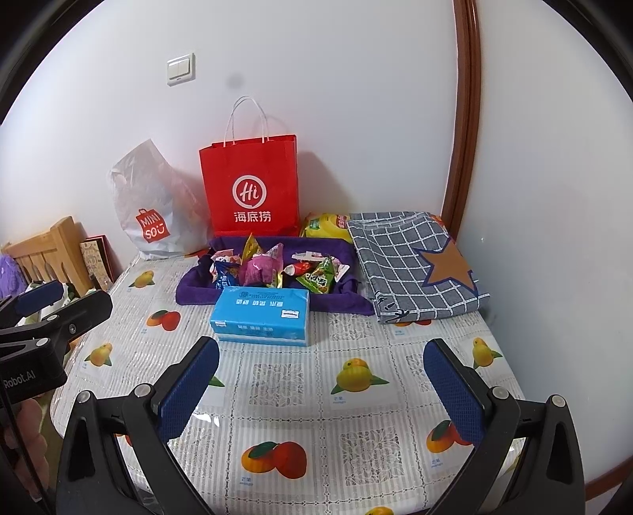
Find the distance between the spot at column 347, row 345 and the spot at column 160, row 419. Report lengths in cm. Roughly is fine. 36
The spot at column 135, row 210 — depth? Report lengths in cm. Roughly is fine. 47
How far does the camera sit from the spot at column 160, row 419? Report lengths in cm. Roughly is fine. 5
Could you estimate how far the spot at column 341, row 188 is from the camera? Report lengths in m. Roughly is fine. 0.67
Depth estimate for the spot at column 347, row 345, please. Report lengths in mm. 388
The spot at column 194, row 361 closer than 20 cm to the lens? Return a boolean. True
